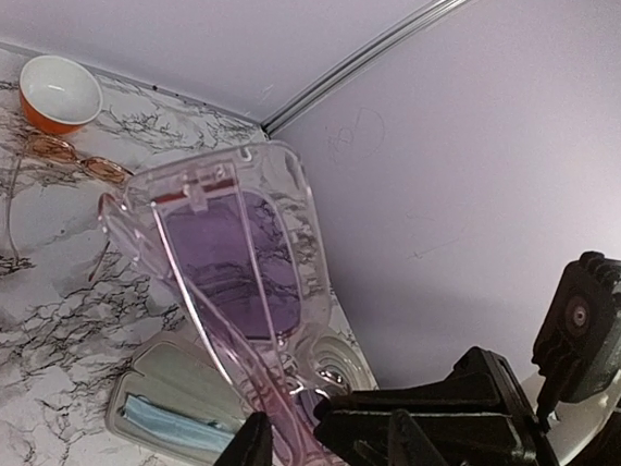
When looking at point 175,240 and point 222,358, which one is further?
point 222,358

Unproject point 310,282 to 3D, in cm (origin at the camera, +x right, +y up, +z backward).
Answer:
(0.0, -1.3, -9.7)

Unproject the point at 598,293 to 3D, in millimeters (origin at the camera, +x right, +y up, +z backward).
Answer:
(99, -21, -99)

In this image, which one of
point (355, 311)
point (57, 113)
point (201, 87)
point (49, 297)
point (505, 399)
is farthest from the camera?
point (355, 311)

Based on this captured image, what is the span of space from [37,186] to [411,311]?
684 millimetres

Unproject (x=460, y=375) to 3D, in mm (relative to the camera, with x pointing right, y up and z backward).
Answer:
(75, -71, -164)

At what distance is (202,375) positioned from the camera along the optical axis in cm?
34.6

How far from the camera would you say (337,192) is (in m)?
0.824

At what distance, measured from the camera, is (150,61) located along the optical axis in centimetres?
56.2

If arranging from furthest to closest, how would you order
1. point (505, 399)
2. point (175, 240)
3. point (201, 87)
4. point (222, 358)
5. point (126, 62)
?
point (201, 87), point (126, 62), point (505, 399), point (222, 358), point (175, 240)

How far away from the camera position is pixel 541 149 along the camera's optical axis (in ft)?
1.967

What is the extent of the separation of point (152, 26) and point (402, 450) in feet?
2.087

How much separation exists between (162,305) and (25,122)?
291 mm

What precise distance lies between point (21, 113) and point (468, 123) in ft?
2.493

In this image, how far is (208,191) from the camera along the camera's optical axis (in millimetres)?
80

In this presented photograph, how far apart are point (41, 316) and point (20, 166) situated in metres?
0.175

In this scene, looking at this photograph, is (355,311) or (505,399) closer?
(505,399)

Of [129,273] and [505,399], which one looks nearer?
[505,399]

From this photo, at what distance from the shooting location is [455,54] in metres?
0.688

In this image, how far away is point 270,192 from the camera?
0.083 m

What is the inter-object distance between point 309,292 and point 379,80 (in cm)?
78.7

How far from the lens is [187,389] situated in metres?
0.359

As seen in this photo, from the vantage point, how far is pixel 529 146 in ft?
2.008
